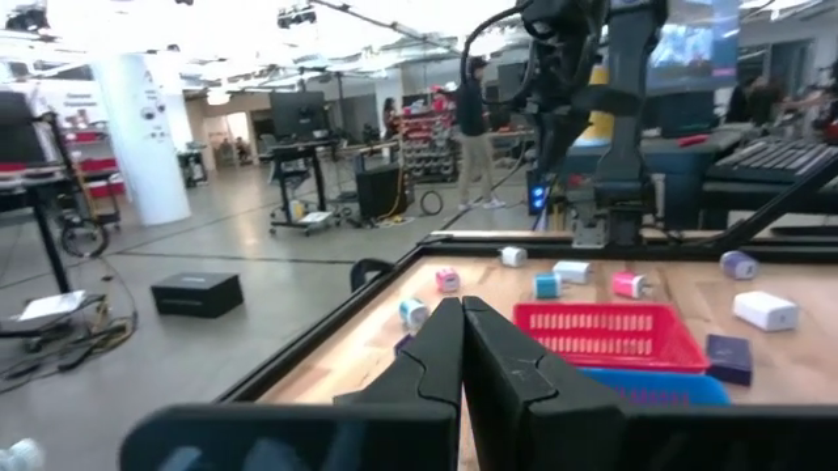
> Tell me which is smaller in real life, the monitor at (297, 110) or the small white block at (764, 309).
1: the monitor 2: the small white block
2
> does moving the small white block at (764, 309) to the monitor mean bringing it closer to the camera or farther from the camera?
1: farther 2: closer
1
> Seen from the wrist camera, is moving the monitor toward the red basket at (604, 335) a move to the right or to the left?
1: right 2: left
1
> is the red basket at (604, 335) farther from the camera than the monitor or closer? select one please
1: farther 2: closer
2
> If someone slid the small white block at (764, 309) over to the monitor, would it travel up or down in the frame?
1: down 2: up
2
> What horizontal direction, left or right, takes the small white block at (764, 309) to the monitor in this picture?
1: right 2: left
2
